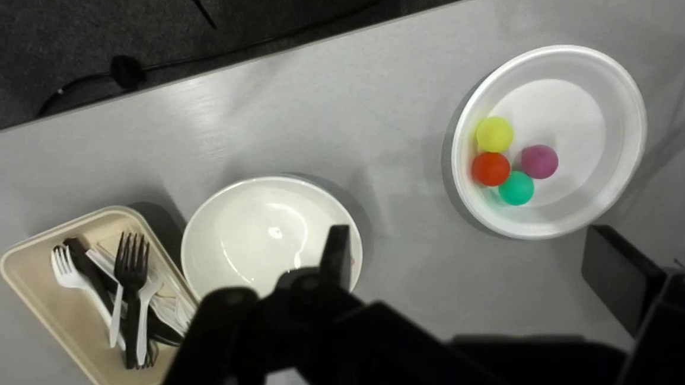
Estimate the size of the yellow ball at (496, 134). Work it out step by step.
Actual size: about 4.0 cm
Edge pixels: (474, 134), (513, 134)
Size in the image = 513 - 474 = 39 px
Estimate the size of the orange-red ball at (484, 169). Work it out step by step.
Actual size: about 4.3 cm
Edge pixels: (470, 169), (510, 169)
Size in the image = 510 - 470 = 40 px
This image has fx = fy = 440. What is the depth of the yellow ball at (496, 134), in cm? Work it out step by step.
Distance from the camera = focal length * actual size / size in the image = 440 * 4.0 / 39 = 45.1 cm
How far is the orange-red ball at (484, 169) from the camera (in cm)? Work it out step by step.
Distance from the camera = focal length * actual size / size in the image = 440 * 4.3 / 40 = 47.3 cm
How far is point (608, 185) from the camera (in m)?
0.51
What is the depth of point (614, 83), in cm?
47.0
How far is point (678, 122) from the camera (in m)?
0.52
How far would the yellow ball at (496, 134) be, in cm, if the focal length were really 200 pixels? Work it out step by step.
Distance from the camera = focal length * actual size / size in the image = 200 * 4.0 / 39 = 20.5 cm
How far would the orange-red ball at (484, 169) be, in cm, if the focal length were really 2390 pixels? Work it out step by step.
Distance from the camera = focal length * actual size / size in the image = 2390 * 4.3 / 40 = 256.9 cm
